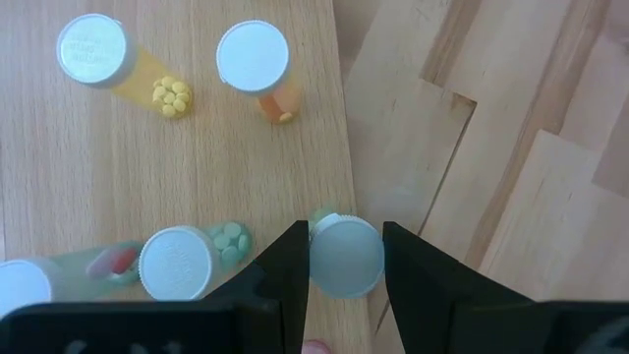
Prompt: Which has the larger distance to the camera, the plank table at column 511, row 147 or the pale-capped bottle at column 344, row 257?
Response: That would be the plank table.

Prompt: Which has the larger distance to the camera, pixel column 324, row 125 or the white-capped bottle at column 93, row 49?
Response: That would be pixel column 324, row 125.

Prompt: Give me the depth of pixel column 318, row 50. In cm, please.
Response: Roughly 17.3 centimetres.

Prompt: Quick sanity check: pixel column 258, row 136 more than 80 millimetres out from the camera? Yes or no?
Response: Yes.

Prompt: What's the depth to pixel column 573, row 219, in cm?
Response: About 20.4 centimetres from the camera.

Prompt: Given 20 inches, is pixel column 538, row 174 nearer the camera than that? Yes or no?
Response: Yes.

